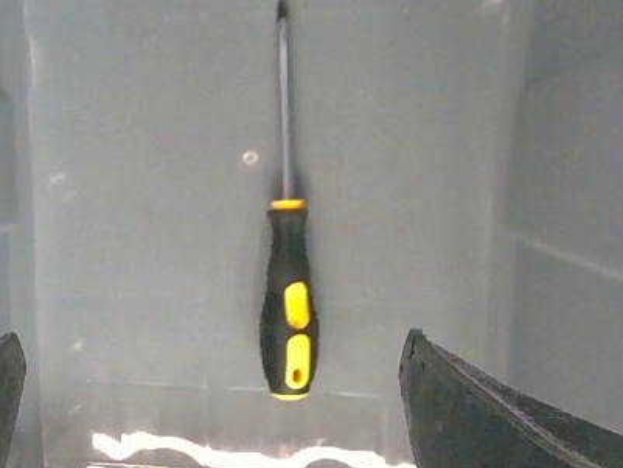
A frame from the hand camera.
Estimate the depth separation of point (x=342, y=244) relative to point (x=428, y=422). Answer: Just about 22.9 cm.
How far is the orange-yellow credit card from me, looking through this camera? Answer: I don't see the orange-yellow credit card anywhere in the frame.
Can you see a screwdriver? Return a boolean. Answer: True
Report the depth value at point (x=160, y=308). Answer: About 36.6 cm.
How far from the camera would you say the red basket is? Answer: This image doesn't seem to have a red basket in it.
